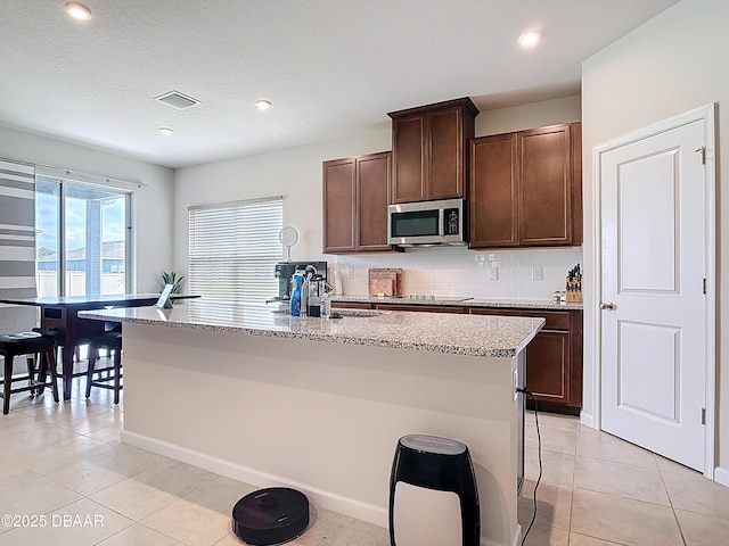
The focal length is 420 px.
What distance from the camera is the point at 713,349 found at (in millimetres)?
2371

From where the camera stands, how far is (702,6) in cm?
244

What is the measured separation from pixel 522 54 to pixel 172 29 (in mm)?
2467

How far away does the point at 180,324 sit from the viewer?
210cm

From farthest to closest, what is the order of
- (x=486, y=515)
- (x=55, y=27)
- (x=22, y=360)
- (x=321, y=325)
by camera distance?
(x=22, y=360), (x=55, y=27), (x=321, y=325), (x=486, y=515)

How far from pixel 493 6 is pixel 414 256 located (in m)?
2.56

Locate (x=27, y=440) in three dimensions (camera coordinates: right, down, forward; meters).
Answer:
(-2.29, 1.14, 2.84)

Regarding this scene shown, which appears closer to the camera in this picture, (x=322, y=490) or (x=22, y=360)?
(x=322, y=490)

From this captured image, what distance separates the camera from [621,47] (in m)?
2.95

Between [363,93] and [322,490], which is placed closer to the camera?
[322,490]

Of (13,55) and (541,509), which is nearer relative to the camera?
(541,509)

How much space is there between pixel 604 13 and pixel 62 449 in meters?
4.44

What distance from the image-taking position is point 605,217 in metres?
3.07

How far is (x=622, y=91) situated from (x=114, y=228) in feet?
19.9

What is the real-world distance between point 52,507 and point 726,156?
13.0 feet

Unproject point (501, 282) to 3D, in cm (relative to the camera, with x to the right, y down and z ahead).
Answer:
(138, 10, 421)

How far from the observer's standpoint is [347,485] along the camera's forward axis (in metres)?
1.97

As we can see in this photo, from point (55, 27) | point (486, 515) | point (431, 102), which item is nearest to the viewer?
point (486, 515)

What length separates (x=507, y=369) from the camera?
5.26 ft

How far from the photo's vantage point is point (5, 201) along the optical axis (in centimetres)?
448

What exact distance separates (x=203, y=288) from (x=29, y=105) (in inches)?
120

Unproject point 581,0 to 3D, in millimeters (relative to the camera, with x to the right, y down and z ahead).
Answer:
(1297, -1631, 2496)

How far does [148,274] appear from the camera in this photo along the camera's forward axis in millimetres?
6152
